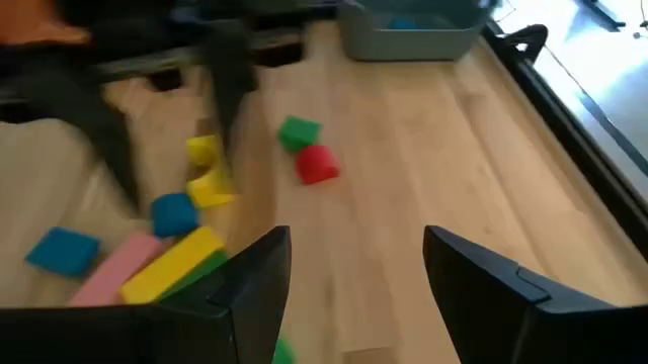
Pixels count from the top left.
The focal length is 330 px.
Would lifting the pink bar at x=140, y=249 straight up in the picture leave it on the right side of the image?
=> No.
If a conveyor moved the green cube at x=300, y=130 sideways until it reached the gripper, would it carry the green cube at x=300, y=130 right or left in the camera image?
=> Right.
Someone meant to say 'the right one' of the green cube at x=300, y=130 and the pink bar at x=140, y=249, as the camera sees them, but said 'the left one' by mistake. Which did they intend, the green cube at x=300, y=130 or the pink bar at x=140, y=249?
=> The green cube.
